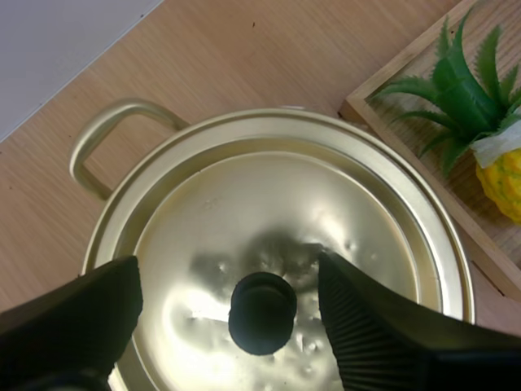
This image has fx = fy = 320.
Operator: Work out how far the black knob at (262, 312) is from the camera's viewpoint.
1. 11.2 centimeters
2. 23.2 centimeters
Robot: 1. 11.2 centimeters
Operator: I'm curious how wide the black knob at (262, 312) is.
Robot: 2.3 centimeters
